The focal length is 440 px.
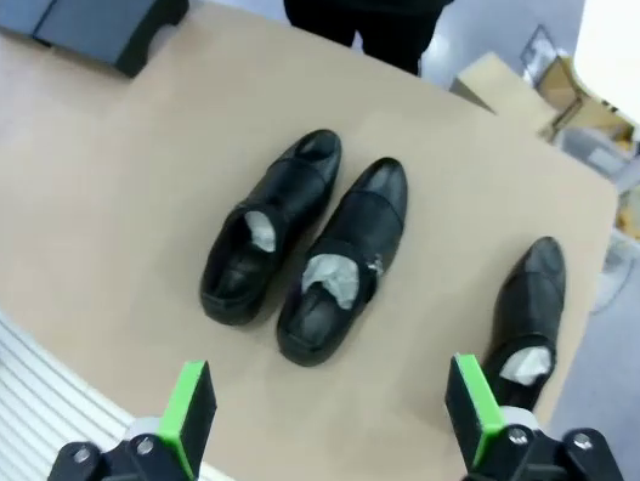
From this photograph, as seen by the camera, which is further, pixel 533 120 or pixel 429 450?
pixel 533 120

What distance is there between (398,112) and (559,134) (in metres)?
1.145

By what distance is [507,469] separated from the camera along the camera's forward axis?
81 millimetres

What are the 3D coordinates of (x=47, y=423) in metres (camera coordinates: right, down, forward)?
(-0.452, 0.302, 0.588)

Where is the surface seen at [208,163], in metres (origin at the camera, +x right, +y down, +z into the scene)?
(-0.149, -0.103, 0.570)

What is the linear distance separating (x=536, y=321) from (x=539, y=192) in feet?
0.695

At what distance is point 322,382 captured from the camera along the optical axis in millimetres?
493

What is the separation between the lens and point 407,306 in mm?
518

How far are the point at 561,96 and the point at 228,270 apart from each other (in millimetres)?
1498

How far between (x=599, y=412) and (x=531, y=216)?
126.1cm

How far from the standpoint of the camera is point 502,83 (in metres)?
1.425

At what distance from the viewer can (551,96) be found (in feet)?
4.786

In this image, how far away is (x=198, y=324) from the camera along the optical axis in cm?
51.0

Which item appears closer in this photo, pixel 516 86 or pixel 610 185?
pixel 610 185

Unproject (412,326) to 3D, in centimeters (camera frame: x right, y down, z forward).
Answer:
(11.0, 10.2, 51.2)

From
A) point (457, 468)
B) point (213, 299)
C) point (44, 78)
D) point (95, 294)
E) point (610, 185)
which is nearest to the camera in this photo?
point (213, 299)

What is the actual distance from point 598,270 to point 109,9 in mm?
820

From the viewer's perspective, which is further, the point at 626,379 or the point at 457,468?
the point at 626,379

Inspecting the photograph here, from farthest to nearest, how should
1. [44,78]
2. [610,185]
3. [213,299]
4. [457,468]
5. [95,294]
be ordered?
[44,78] > [610,185] > [95,294] > [457,468] > [213,299]

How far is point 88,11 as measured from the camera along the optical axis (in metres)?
0.569

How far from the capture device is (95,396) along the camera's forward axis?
1.985 feet

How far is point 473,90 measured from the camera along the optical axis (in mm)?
1409

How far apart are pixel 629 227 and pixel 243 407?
1.553m
